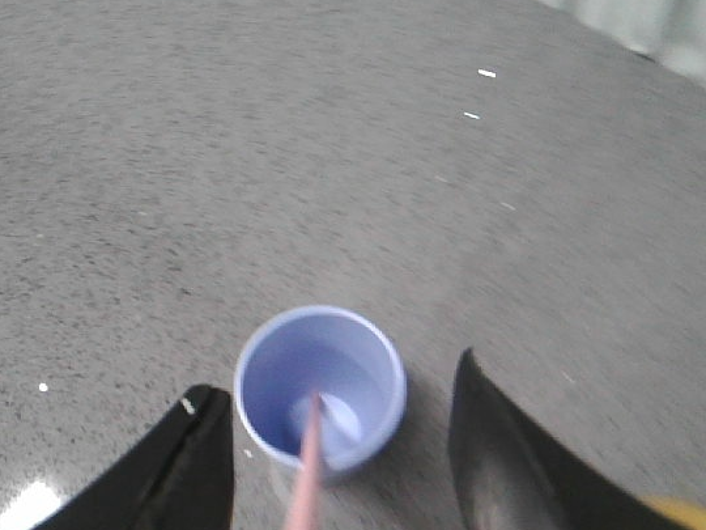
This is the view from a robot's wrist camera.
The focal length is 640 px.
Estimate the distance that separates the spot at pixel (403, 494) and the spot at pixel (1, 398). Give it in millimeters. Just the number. 253
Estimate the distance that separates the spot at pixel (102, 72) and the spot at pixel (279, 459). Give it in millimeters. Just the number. 388
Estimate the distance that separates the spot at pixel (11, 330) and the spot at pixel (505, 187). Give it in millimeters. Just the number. 362
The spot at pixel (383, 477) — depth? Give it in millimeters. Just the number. 388
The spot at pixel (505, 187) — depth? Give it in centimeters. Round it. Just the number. 49
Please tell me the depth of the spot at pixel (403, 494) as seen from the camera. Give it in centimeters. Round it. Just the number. 38
